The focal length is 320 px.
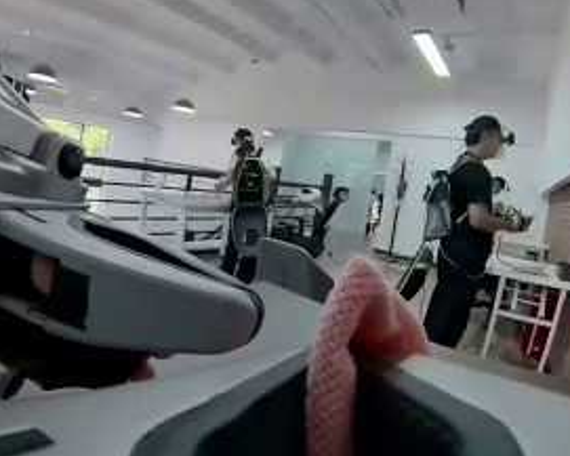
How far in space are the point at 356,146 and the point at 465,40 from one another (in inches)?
94.92

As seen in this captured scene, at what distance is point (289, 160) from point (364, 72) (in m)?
2.036

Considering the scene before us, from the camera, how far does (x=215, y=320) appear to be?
109 mm

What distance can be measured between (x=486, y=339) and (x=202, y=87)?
5508 millimetres

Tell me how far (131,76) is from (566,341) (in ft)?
22.086

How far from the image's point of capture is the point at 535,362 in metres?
1.961

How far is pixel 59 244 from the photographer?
8.5 centimetres

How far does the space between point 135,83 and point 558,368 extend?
263.77 inches

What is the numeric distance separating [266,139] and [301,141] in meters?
0.629

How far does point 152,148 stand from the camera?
5.266 metres

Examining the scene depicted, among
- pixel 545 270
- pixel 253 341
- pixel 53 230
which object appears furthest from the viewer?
pixel 545 270

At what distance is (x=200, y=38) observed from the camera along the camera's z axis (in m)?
4.575

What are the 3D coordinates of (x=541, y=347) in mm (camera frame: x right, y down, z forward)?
(1955, 1014, 1969)

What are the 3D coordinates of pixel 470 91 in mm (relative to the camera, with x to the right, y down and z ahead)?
(2887, -2130, 4171)

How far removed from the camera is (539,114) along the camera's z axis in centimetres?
360.8

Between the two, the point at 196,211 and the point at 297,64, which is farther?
the point at 297,64

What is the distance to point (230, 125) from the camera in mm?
5337

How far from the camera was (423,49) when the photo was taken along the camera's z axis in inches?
123.30

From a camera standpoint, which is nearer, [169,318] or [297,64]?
[169,318]

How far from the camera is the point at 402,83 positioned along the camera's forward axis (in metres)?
4.642

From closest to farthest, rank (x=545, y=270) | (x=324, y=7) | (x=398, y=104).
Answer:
(x=545, y=270) < (x=324, y=7) < (x=398, y=104)

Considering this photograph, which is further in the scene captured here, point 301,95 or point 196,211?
point 301,95

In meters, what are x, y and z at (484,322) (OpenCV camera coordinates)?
(1.968, 1.012, 2.795)
